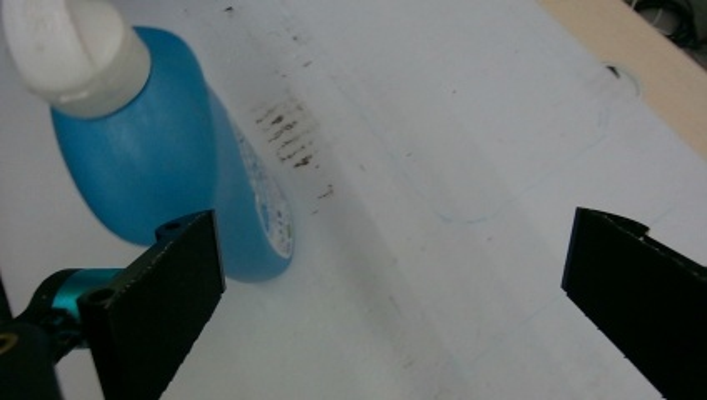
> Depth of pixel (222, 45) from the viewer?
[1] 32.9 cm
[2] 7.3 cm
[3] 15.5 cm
[1] 32.9 cm
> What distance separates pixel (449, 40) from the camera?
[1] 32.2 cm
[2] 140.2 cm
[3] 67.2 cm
[1] 32.2 cm
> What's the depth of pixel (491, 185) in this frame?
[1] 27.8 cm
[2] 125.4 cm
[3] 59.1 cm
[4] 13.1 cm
[1] 27.8 cm
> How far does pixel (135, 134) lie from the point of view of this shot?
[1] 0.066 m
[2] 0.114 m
[2] 0.114 m
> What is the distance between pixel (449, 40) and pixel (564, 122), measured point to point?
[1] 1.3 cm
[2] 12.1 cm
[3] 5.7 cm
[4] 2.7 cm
[2] 12.1 cm
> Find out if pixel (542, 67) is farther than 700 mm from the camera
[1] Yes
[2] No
[2] No
